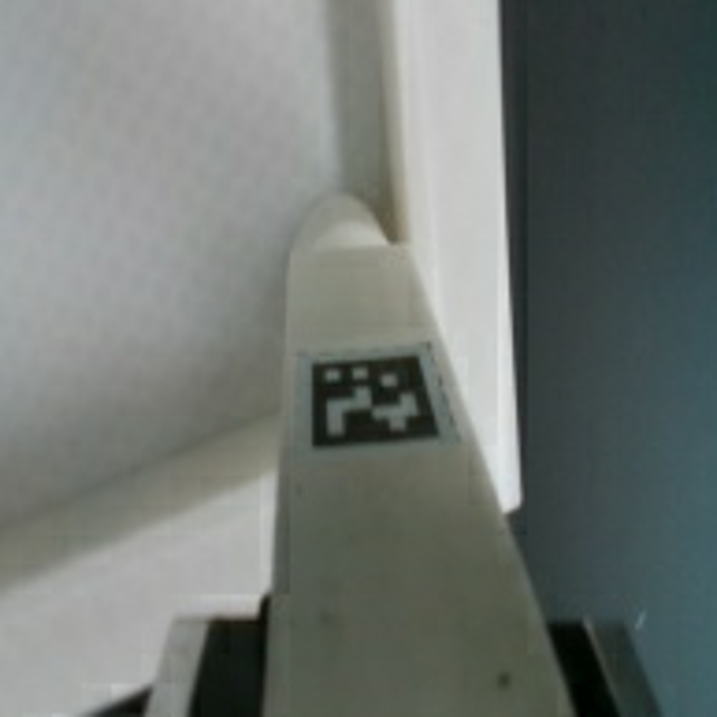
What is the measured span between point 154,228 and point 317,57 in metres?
0.056

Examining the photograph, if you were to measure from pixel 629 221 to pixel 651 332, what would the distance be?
26 millimetres

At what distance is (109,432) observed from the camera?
184 millimetres

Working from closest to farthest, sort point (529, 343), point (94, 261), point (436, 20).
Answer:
point (436, 20) < point (94, 261) < point (529, 343)

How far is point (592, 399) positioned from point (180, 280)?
14.5 centimetres

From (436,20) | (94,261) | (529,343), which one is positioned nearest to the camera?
(436,20)

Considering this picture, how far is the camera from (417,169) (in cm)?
15.9

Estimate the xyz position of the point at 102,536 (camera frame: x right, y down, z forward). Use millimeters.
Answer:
(-75, 29, 172)

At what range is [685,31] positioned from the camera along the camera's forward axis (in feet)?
0.631

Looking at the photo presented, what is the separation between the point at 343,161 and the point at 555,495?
10.7cm

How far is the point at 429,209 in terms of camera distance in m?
0.162

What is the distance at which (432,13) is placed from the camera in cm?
15.1

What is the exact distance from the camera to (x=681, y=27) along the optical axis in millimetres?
192

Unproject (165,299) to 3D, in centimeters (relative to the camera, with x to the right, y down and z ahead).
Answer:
(-5.9, -1.0, 17.9)

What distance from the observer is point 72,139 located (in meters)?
0.167

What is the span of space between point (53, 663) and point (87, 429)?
0.039 m

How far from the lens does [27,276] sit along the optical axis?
0.172m

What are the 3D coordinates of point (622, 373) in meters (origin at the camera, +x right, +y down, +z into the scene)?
(0.095, 0.003, 0.213)

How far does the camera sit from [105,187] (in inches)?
6.71

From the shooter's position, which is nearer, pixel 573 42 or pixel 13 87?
pixel 13 87

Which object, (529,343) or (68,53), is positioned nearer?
(68,53)

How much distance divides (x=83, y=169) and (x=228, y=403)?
5.7cm
